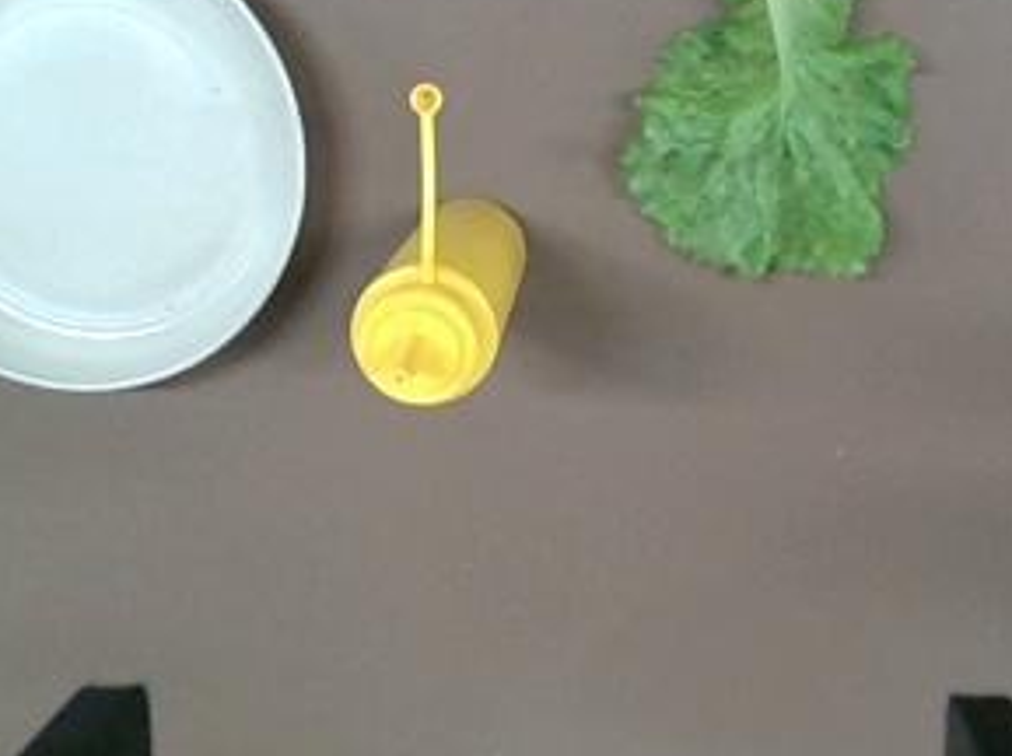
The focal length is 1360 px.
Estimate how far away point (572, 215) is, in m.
0.58
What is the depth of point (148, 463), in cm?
60.1
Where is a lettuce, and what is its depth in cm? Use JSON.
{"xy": [772, 106], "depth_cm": 54.3}
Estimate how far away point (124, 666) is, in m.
0.62
